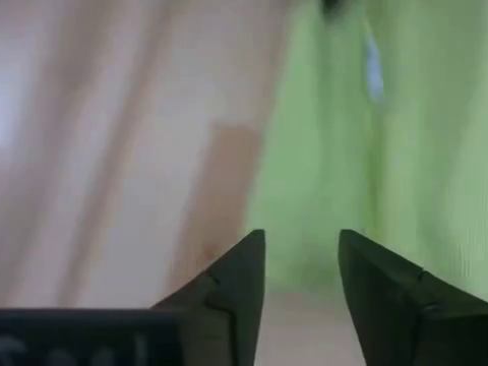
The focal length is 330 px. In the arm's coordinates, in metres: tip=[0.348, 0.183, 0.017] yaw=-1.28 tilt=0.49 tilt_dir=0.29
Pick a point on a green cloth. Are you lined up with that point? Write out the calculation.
Green cloth: pixel (444, 168)
Where the gripper would land: (295, 238)
Error right in the image ≈ 0.067 m
Error up in the image ≈ 0.031 m
Image right, in the arm's axes = (cos(yaw), sin(yaw)) = (cos(-1.28), sin(-1.28)) = (0.287, -0.958)
Image up, in the arm's axes = (-sin(yaw), cos(yaw)) = (0.958, 0.287)
Move = error right * image right + error up * image up = 0.067 * (0.287, -0.958) + 0.031 * (0.958, 0.287) = (0.049, -0.055) m
Target = tip + move = (0.348, 0.183) + (0.049, -0.055) = (0.397, 0.128) m
Length of the move = sqrt(0.049^2 + (-0.055)^2) = 0.074 m
Lined up (within 0.02 m)? 0.074 >= 0.02, so no
